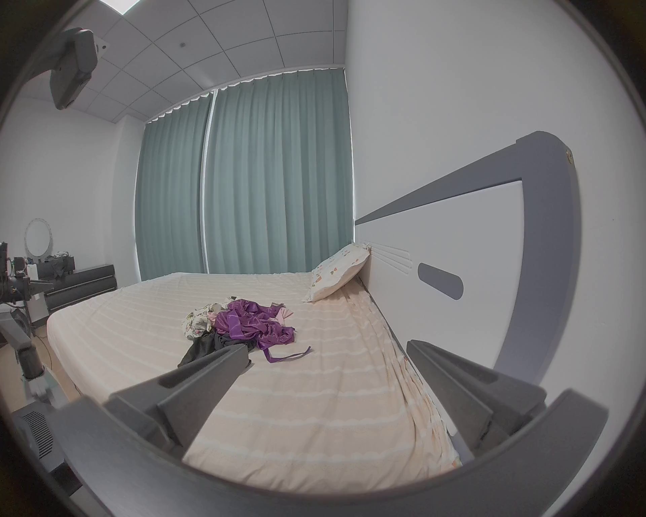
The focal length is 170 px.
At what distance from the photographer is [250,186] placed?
179.9 cm

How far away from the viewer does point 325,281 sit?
940 millimetres

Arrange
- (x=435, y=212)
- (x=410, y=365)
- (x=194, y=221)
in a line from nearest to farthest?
1. (x=435, y=212)
2. (x=410, y=365)
3. (x=194, y=221)

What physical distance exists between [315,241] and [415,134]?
5.200 feet

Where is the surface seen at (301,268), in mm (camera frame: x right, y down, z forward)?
(-232, 105, 1920)

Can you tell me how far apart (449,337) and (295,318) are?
597 mm

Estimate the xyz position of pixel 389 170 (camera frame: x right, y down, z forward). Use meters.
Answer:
(0.247, -0.326, 0.577)

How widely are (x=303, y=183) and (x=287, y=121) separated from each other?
80.0 centimetres

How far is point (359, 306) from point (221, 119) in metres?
2.641

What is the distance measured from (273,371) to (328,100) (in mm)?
2454

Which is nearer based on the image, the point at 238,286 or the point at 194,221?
the point at 238,286

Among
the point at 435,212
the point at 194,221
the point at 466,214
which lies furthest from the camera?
the point at 194,221

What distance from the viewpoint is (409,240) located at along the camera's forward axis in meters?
0.427

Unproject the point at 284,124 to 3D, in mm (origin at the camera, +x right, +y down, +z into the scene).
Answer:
(-442, -1542, 1674)

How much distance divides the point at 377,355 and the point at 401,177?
0.527 meters

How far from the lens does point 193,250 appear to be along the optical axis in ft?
6.366

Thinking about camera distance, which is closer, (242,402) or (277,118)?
(242,402)

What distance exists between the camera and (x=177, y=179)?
181.3 centimetres

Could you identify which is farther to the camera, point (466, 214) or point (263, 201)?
point (263, 201)

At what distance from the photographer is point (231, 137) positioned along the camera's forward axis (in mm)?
1713

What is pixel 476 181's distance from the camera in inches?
6.96

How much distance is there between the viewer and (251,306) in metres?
0.659

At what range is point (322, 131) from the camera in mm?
1675
